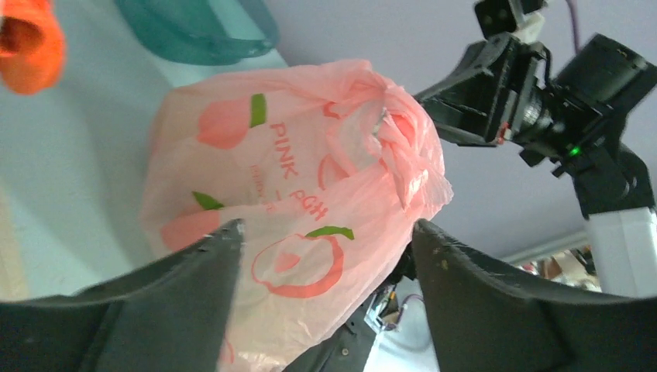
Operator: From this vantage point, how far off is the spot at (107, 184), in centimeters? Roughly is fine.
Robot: 35cm.
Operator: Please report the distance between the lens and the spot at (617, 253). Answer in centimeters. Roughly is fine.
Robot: 34cm.
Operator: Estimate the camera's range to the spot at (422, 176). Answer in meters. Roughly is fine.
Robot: 0.22m.
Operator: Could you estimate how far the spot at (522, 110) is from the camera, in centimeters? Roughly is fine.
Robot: 30cm.
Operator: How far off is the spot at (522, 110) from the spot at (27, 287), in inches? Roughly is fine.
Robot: 18in.
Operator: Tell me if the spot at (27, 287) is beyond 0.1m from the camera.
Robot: Yes.
